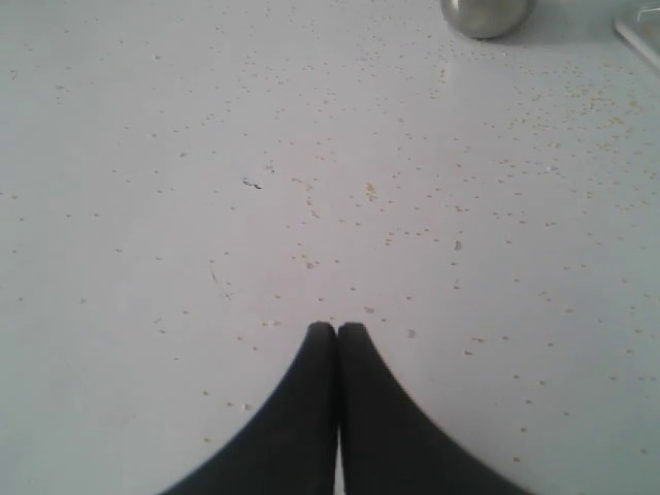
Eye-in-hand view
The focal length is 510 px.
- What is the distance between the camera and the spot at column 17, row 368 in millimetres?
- About 250 mm from the camera.
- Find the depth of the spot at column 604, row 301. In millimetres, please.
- It's roughly 246 mm from the lens.
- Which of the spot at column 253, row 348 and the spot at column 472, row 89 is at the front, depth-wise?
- The spot at column 253, row 348 is nearer the lens.
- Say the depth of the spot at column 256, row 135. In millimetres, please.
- The spot at column 256, row 135 sits about 349 mm away.
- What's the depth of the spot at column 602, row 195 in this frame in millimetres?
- The depth is 288 mm.
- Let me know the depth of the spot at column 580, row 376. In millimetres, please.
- About 224 mm from the camera.
